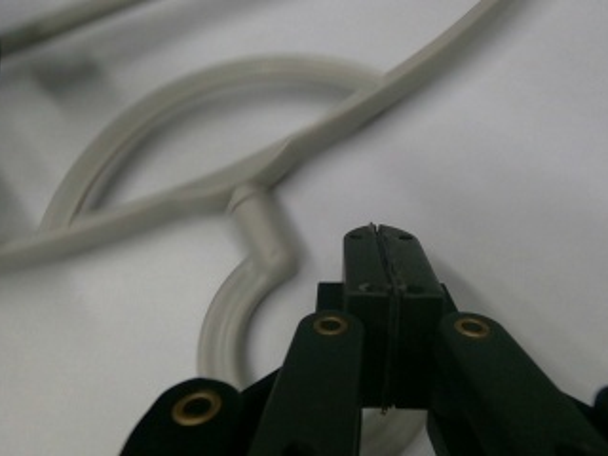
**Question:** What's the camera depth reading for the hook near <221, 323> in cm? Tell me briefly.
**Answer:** It's roughly 12.7 cm from the lens.

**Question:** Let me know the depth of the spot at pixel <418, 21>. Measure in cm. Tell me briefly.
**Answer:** That's 17.5 cm.

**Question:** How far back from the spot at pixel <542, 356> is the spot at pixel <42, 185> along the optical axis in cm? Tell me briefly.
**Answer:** My estimate is 5.2 cm.

